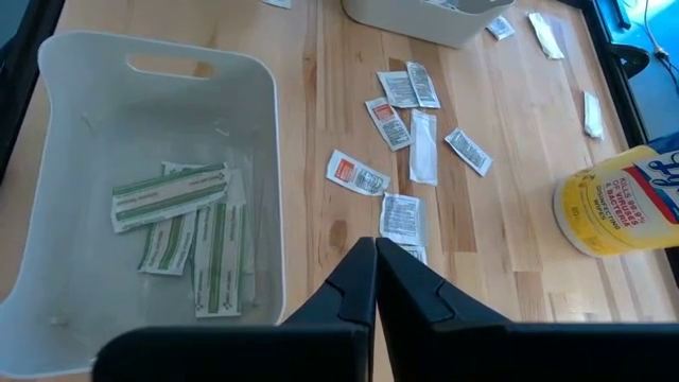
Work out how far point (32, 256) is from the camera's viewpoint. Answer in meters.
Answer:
0.190 m
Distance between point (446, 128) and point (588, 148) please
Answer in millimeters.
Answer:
245 mm
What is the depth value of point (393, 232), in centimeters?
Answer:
33.2 cm
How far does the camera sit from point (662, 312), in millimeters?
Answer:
426 mm
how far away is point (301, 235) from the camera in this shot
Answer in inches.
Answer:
11.8 in
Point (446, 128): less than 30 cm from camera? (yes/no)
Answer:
no
